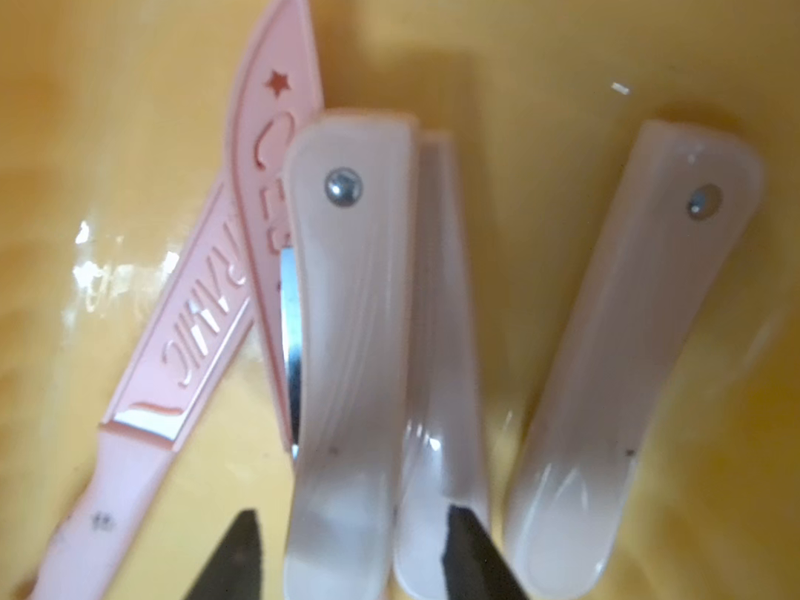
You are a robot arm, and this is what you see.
| the sheathed pink knife at [187, 334] relative to gripper | left by 3.6 centimeters, up by 2.8 centimeters, forward by 2.3 centimeters |
| the top folding knife at [354, 312] relative to gripper | left by 0.1 centimeters, up by 4.5 centimeters, forward by 0.4 centimeters |
